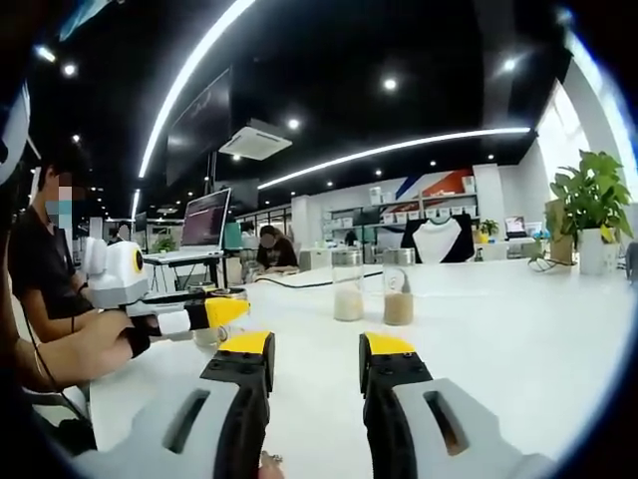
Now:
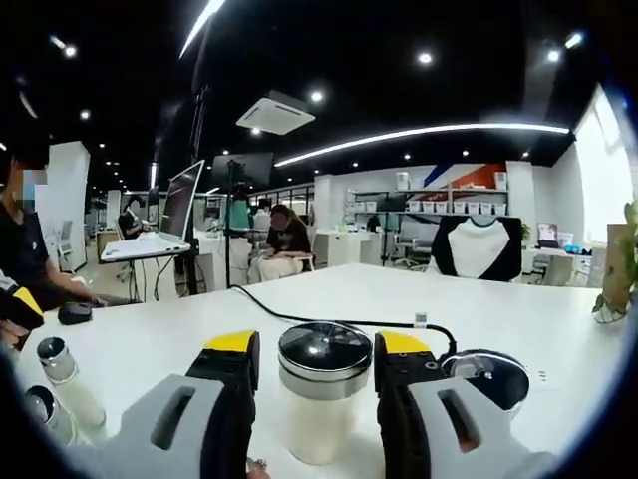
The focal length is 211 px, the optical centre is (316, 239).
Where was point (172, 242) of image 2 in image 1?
[211, 250]
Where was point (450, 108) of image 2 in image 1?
[415, 124]
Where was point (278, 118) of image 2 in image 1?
[258, 145]
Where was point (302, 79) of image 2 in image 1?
[280, 107]
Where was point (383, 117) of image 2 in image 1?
[354, 138]
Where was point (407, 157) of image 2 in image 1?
[378, 172]
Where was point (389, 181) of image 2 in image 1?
[362, 196]
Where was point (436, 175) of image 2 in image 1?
[407, 186]
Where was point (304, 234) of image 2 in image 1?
[291, 249]
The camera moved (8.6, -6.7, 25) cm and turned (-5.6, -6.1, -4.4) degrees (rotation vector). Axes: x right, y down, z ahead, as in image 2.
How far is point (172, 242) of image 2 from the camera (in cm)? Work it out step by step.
Same point in image 1: (211, 250)
Lens distortion: too large to triangulate
Depth ~ 50.1 cm
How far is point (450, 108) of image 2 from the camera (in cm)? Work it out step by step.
Same point in image 1: (415, 124)
Lens distortion: too large to triangulate
Depth ~ 244.8 cm
